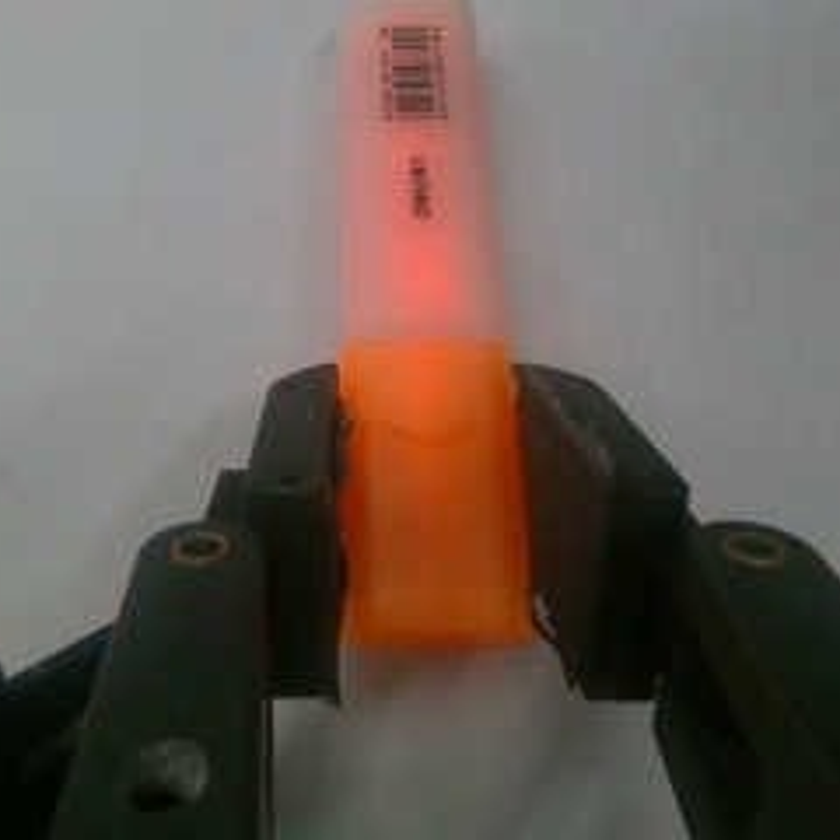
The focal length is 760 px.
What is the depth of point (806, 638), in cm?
5.9
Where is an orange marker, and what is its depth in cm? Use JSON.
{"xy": [435, 498], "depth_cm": 8.5}
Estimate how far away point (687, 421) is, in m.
0.12
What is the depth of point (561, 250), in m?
0.13
